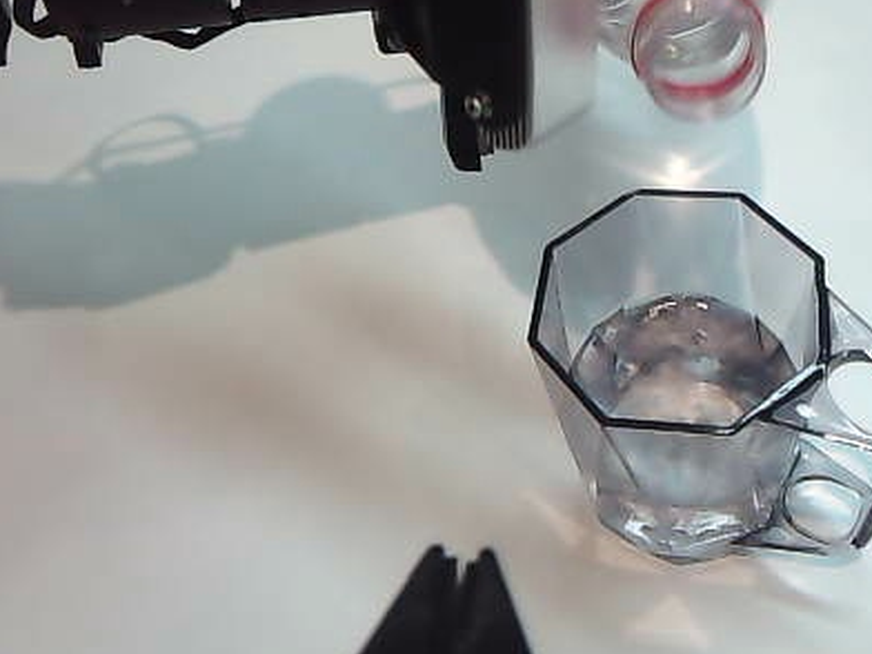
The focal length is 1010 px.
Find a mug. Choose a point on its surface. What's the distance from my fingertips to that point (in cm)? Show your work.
Where the fingertips would meet: at (465, 593), depth ≈ 9.6 cm
Mug: at (748, 446), depth ≈ 25.5 cm
Forward = object depth - fingertip depth = 25.5 - 9.6 = 15.9 cm
Right of the fingertips ≈ 5.6 cm
Down from the fingertips ≈ 2.5 cm
Total distance = √(forward² + right² + down²) = √(15.9² + 5.6² + 2.5²) = 17.0 cm
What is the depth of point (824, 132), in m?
0.440
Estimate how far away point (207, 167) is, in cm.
46.7
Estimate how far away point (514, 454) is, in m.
0.356
